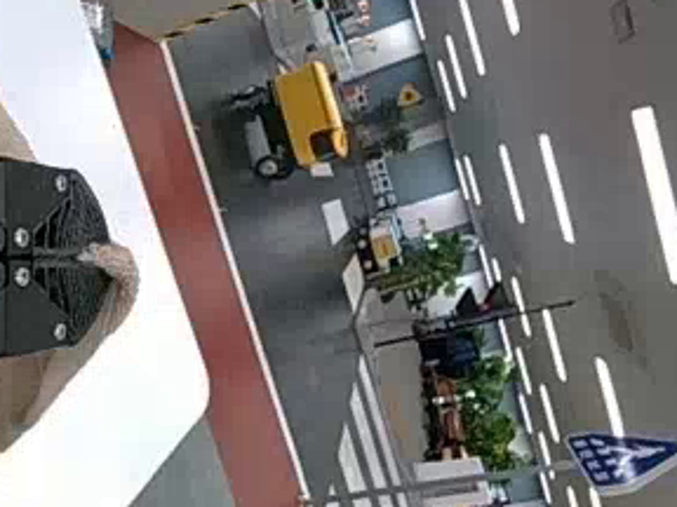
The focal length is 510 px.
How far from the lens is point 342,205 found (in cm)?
859.9

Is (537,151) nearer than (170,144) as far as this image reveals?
No

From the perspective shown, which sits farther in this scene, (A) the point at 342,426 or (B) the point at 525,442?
(B) the point at 525,442

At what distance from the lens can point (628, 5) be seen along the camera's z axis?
3.42 meters

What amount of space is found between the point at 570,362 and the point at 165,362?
838.8cm

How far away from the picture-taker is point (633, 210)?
4248 millimetres

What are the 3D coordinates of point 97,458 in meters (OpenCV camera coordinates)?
(-0.190, 0.162, 0.381)

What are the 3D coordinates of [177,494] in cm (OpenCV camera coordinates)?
(-59.8, 89.4, 182.8)

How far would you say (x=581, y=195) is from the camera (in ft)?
17.73

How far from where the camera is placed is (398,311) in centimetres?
1002.4

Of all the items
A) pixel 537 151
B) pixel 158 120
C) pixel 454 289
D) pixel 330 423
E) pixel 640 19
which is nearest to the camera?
pixel 158 120

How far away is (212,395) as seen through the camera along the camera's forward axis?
91.97 inches

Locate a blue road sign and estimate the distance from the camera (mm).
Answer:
(624, 458), 2662 mm

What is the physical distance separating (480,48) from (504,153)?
166.9cm

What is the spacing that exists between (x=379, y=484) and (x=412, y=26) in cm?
1126.5

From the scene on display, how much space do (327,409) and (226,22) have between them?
3.54 m

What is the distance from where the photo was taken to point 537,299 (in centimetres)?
919.5

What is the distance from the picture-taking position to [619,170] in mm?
4294
